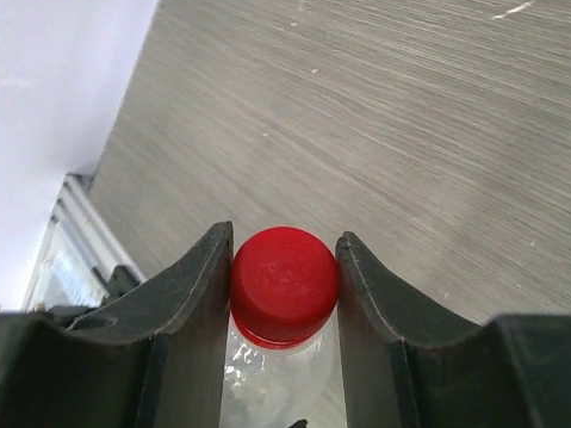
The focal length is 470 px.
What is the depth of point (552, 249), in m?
0.262
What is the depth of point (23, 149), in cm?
62.8
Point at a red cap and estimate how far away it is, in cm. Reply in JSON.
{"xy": [285, 281], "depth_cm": 12.2}
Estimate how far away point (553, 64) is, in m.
0.272
